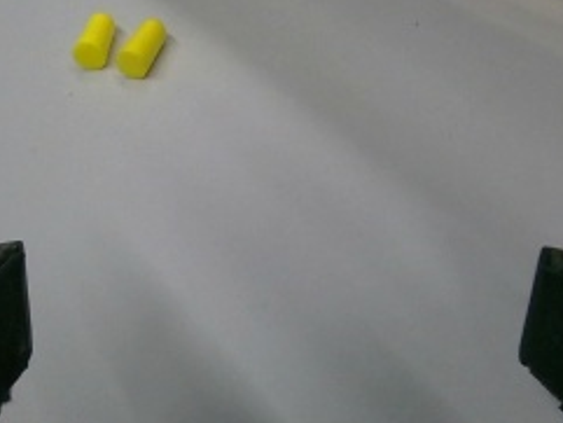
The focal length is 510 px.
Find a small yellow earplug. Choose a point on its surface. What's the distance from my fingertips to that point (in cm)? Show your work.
Where the fingertips would meet: pixel (263, 249), depth ≈ 11.2 cm
Small yellow earplug: pixel (136, 57), depth ≈ 18.5 cm
Ahead = object depth - fingertip depth = 18.5 - 11.2 = 7.3 cm
Right of the fingertips ≈ -4.0 cm
Down from the fingertips ≈ -6.6 cm
Distance = sqrt(ahead^2 + right^2 + down^2) = sqrt(7.3^2 + (-4.0)^2 + (-6.6)^2) = 10.6 cm
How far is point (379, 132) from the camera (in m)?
0.163
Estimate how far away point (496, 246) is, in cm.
13.6
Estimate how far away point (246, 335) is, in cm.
13.2
